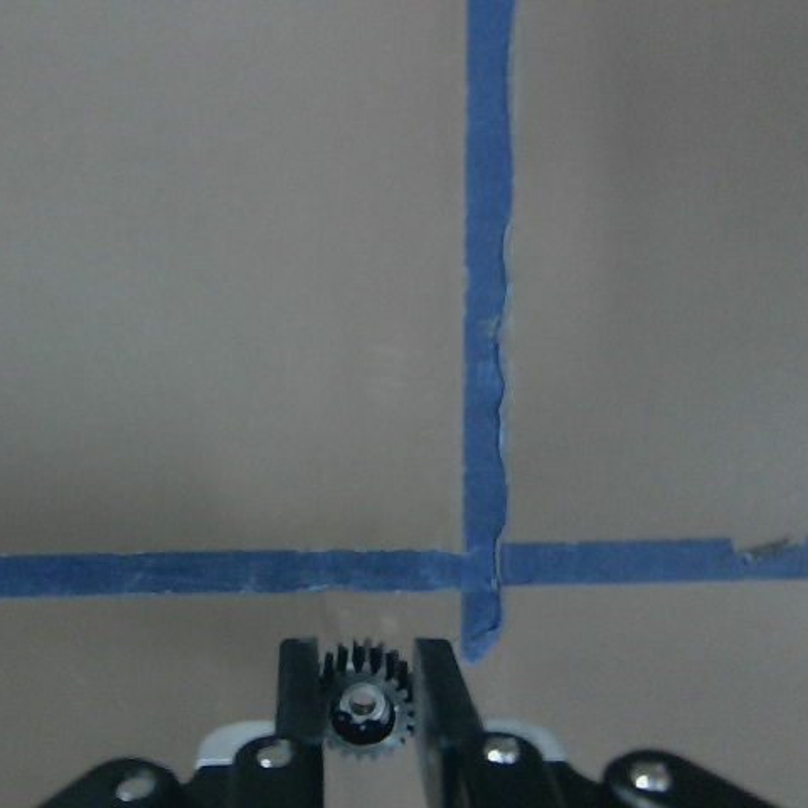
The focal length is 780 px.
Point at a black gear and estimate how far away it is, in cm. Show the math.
Pixel: (364, 677)
Opposite edges: (362, 644), (373, 756)
Size in pixels = √((373 − 362)² + (756 − 644)²) = 113 px
True size ≈ 2.2 cm
Depth = focal length × true size ÷ size in pixels = 780 × 2.2 ÷ 113 = 15.2 cm
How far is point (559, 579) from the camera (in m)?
0.181
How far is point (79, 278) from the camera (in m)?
0.172
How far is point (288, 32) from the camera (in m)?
0.164
